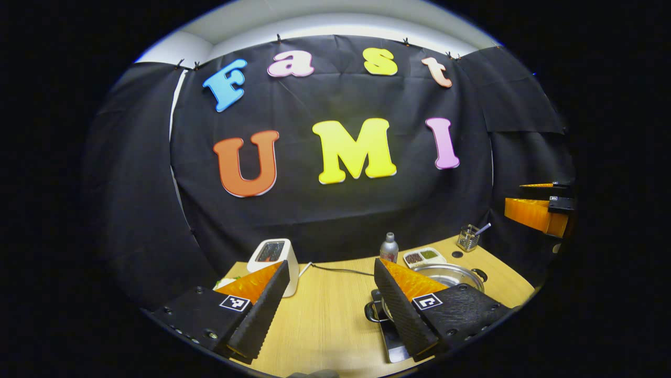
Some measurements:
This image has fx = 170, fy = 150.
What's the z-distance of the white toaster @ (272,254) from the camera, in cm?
47.1cm
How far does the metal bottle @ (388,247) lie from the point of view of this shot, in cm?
47.7cm
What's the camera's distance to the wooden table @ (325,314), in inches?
14.0in
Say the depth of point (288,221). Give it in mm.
661mm
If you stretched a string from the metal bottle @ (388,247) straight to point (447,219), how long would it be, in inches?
19.7in
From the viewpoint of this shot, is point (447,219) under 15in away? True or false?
false
